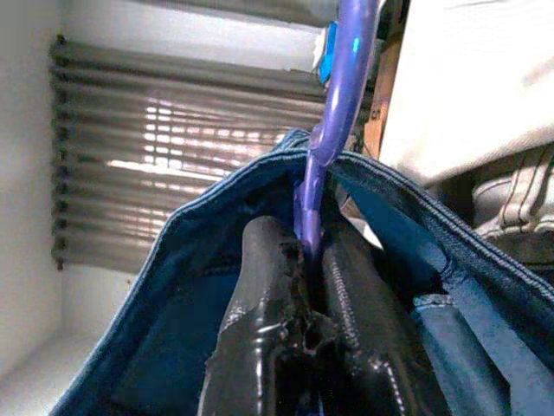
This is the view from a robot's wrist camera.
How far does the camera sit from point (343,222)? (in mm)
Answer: 88 millimeters.
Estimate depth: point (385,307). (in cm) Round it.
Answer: 6 centimeters.
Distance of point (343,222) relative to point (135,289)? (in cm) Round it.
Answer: 7 centimeters.
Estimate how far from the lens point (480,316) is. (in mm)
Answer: 105 millimeters.
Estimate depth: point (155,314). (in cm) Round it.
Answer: 11 centimeters.
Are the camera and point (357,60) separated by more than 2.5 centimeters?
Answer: Yes.
